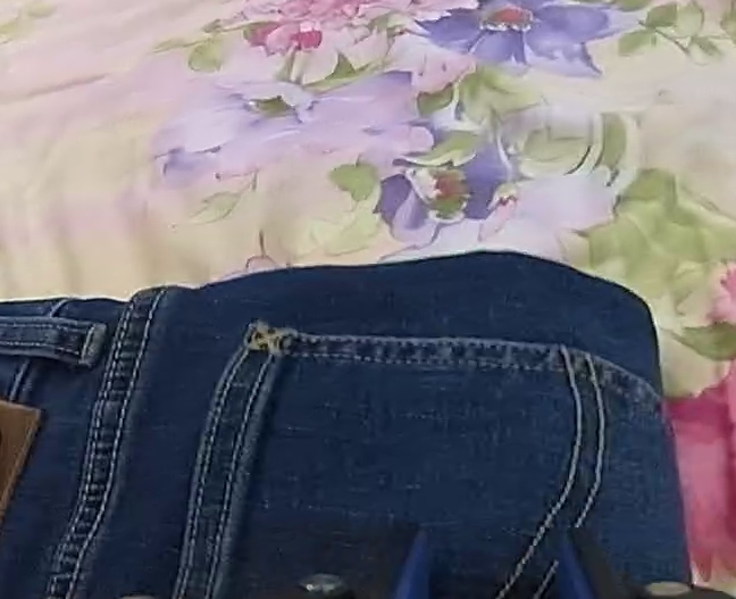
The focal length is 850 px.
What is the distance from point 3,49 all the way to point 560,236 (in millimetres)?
485

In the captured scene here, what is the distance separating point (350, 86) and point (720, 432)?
0.832 ft

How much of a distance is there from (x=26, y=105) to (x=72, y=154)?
0.095 m

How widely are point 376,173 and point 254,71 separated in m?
0.132

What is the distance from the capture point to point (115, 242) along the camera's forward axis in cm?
36.7

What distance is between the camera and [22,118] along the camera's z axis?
49.1 centimetres

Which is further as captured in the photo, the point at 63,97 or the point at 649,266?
the point at 63,97

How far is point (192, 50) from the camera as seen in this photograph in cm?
48.4

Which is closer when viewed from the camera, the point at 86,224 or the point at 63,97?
the point at 86,224

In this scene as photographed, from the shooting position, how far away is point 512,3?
43.1cm

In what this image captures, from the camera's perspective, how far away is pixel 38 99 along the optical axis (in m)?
0.504

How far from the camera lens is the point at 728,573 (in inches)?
7.74

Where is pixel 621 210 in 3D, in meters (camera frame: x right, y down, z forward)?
(0.091, -0.033, 0.297)

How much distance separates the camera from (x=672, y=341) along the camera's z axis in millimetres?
252

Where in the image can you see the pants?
(392, 413)

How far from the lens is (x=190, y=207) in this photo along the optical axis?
366 millimetres

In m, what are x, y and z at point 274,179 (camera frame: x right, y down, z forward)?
(-0.041, -0.052, 0.364)
